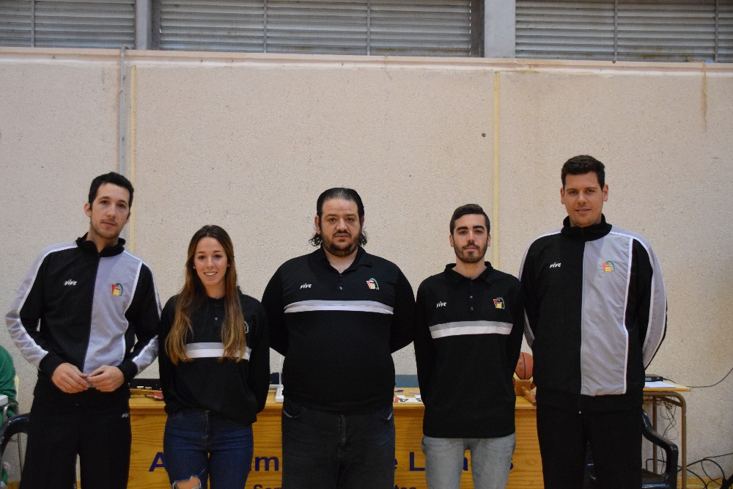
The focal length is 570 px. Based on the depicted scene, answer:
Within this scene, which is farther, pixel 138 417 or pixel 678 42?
pixel 678 42

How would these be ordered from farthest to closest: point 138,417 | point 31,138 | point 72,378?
1. point 31,138
2. point 138,417
3. point 72,378

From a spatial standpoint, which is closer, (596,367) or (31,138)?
(596,367)

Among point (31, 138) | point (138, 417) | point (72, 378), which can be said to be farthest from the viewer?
point (31, 138)

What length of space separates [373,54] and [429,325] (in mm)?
2916

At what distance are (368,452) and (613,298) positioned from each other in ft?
4.15

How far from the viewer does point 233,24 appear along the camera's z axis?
187 inches

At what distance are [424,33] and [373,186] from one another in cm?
146

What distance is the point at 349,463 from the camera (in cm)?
243

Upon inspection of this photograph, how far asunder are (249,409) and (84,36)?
12.4 feet

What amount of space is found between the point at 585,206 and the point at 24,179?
4.03 metres

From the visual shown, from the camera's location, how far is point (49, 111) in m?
4.38

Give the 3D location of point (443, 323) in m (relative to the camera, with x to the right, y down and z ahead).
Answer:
(0.36, 0.37, 2.64)

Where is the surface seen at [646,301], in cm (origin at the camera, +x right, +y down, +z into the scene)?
(125, 26, 254)

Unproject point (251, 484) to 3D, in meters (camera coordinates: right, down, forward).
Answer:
(-0.68, 1.41, 3.35)

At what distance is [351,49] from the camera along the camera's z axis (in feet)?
15.8

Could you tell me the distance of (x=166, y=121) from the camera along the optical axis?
14.5ft

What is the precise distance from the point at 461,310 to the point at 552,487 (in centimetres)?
85

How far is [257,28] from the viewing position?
475 cm

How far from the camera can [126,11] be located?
472 cm

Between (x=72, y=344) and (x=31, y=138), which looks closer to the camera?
(x=72, y=344)

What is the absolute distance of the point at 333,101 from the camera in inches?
176

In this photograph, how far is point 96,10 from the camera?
4711 millimetres
